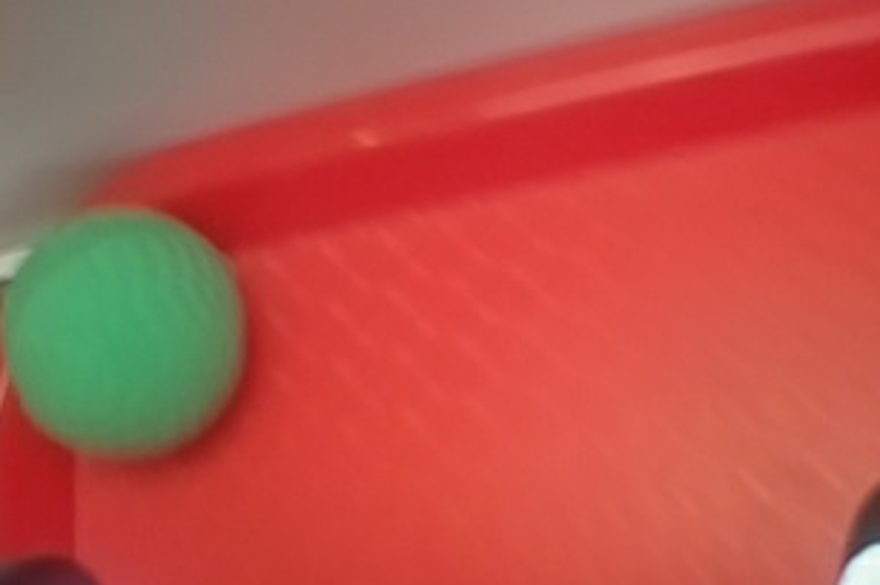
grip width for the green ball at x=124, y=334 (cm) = 4
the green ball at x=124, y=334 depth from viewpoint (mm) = 147
